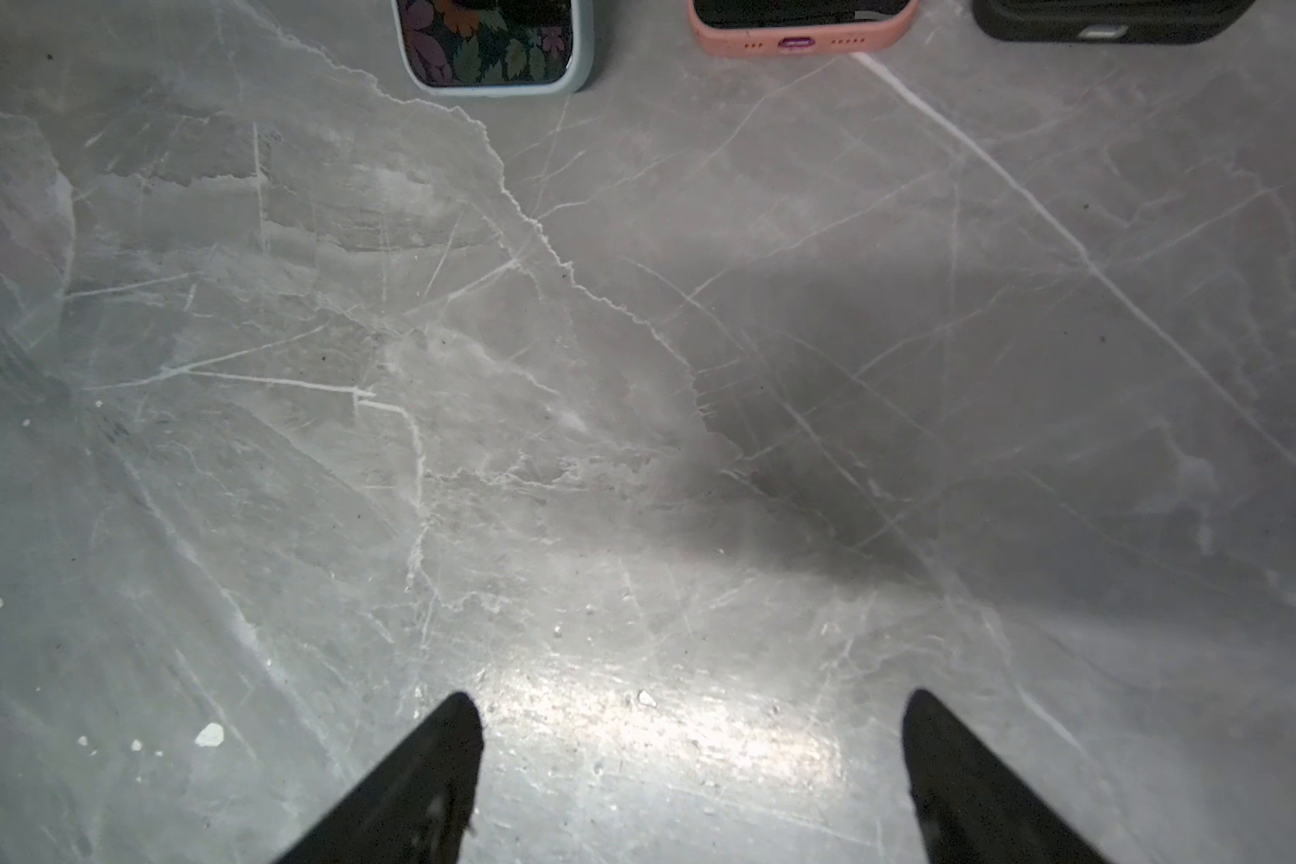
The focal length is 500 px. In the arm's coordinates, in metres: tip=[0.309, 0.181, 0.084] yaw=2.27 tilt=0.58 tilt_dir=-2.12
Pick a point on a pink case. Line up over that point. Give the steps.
Pink case: pixel (863, 35)
Spot straight below the gripper: (721, 613)
Error right in the picture: about 0.046 m
Error up in the picture: about 0.169 m
Picture right, in the arm's axes = (cos(yaw), sin(yaw)) = (cos(2.27), sin(2.27)) = (-0.644, 0.765)
Picture up, in the arm's axes = (-sin(yaw), cos(yaw)) = (-0.765, -0.644)
Move = error right * picture right + error up * picture up = 0.046 * (-0.644, 0.765) + 0.169 * (-0.765, -0.644) = (-0.159, -0.074) m
Goal = tip + move = (0.309, 0.181) + (-0.159, -0.074) = (0.150, 0.107) m
Distance to move = sqrt((-0.159)^2 + (-0.074)^2) = 0.175 m
Lined up to begin with (within 0.02 m)? 0.175 >= 0.02, so no
